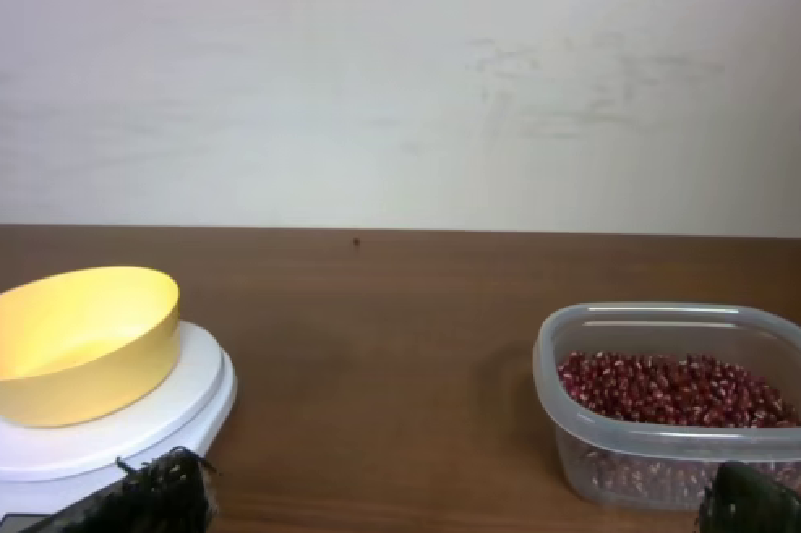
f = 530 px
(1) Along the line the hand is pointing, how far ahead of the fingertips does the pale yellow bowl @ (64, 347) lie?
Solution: 22.5cm
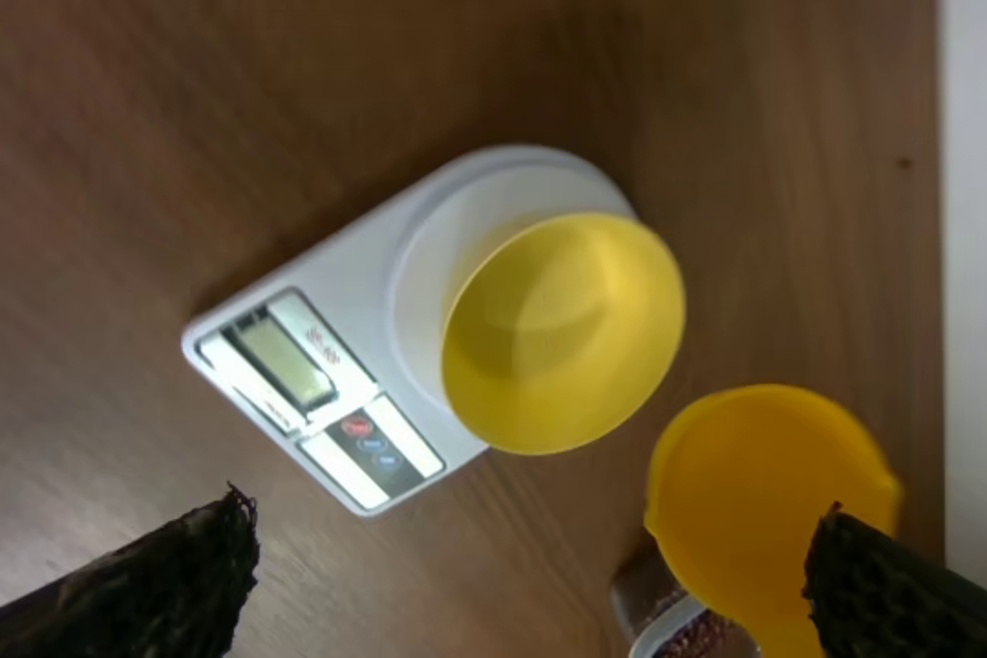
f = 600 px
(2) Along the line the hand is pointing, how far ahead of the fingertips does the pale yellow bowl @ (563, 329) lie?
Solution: 21.2cm
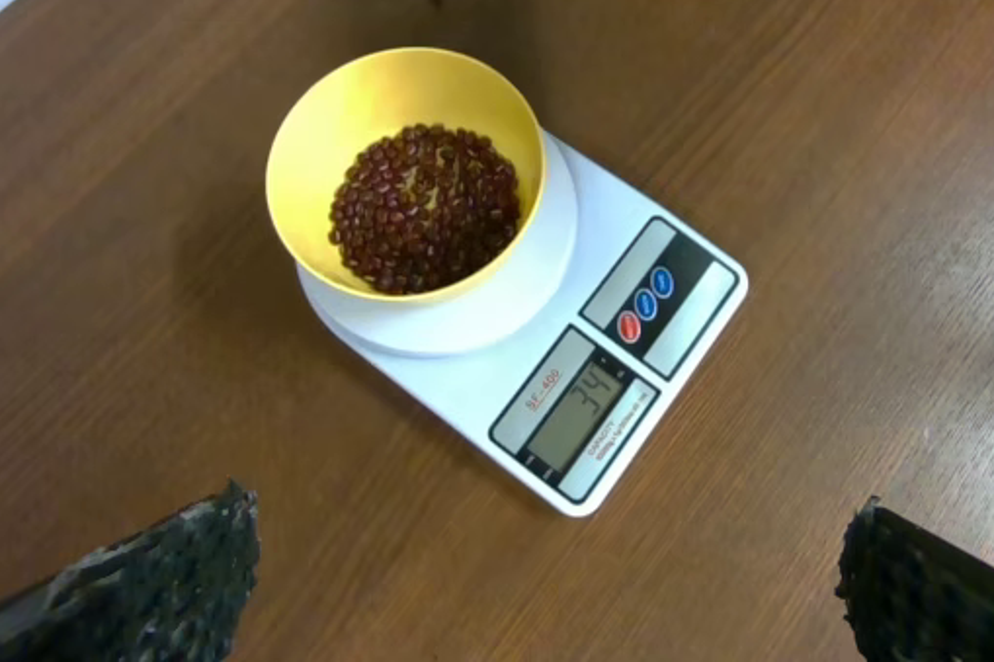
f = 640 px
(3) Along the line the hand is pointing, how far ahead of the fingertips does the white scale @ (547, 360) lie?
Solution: 19.6cm
